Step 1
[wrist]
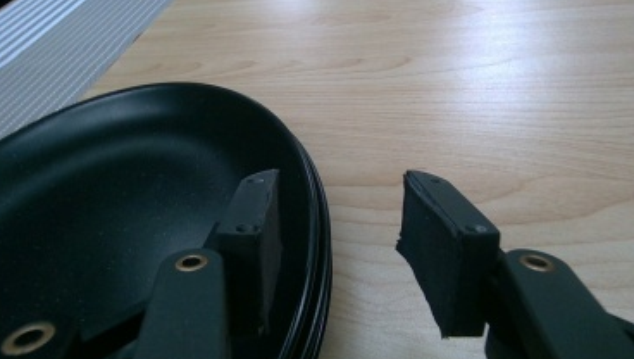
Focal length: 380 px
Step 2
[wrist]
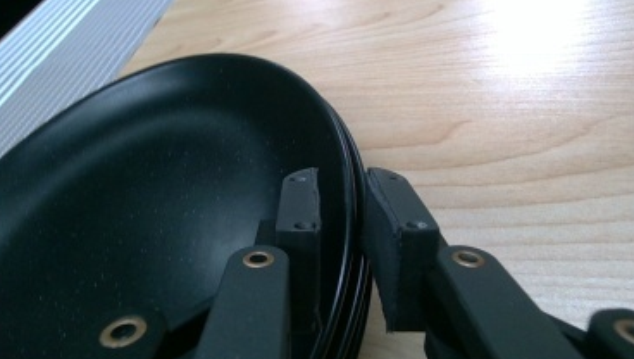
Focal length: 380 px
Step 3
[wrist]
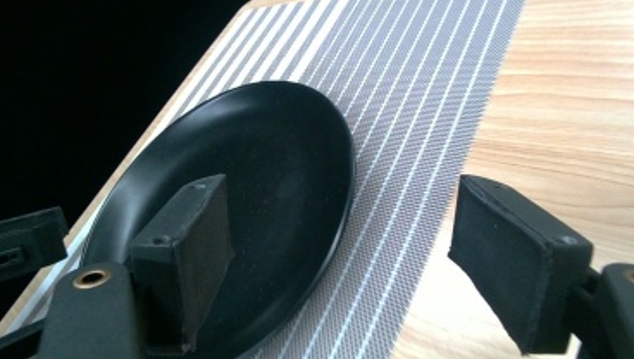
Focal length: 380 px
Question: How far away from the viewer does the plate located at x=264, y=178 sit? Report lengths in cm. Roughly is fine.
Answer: 26 centimetres.

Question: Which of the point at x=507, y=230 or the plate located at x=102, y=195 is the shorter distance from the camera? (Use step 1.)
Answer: The point at x=507, y=230.

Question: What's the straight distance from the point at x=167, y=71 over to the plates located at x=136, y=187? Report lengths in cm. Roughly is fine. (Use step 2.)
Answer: 6 centimetres.

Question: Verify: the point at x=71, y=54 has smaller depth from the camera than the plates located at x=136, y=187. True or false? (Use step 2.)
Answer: False.

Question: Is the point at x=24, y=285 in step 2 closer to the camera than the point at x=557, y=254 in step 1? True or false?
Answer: False.

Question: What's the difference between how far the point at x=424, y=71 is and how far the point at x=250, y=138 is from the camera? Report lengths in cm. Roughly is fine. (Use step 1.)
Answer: 6 centimetres.

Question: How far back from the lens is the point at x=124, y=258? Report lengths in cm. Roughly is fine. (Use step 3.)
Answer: 27 centimetres.

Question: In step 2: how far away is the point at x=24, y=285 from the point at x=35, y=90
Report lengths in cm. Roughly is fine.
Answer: 27 centimetres.

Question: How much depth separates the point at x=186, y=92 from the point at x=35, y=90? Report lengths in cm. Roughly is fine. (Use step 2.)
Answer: 17 centimetres.

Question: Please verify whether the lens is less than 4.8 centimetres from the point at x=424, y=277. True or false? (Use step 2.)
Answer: False.

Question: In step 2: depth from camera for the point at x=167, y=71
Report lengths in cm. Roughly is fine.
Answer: 20 centimetres.

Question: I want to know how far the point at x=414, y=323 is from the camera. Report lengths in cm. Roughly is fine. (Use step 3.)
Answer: 17 centimetres.

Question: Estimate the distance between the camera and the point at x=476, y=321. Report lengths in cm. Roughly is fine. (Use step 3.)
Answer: 16 centimetres.

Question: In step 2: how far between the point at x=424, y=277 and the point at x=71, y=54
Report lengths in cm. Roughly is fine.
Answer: 45 centimetres.

